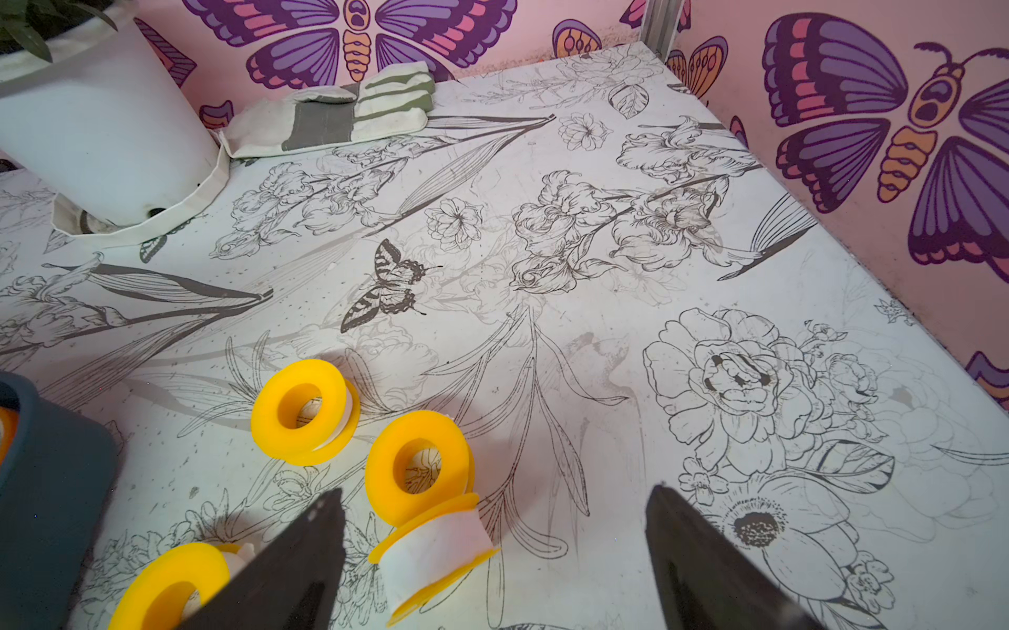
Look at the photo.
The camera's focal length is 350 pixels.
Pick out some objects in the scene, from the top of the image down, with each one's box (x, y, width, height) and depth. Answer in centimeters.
white flower pot: [0, 0, 218, 226]; 29.0 cm
yellow tape spool: [251, 359, 109, 107]; 21.3 cm
yellow tape spool: [365, 411, 110, 117]; 20.1 cm
yellow tape spool: [368, 493, 132, 134]; 16.8 cm
yellow tape spool: [109, 543, 126, 87]; 17.7 cm

